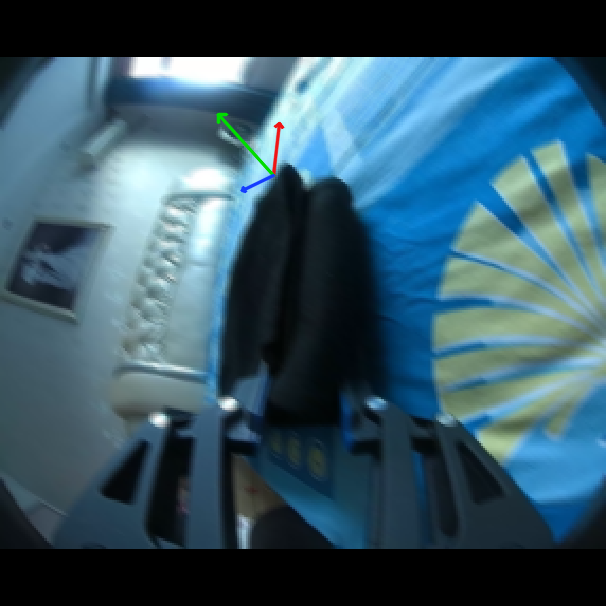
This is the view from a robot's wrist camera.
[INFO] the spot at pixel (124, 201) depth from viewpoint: 58 inches
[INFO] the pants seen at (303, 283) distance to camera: 4 inches
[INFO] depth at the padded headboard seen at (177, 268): 49 inches
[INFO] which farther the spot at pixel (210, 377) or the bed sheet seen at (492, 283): the spot at pixel (210, 377)
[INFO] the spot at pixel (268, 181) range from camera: 20 inches
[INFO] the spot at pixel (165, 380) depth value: 37 inches
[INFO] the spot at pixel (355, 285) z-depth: 5 inches
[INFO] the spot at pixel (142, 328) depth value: 41 inches
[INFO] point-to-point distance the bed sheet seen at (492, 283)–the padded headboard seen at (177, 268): 57 inches
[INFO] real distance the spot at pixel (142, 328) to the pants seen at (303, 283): 51 inches
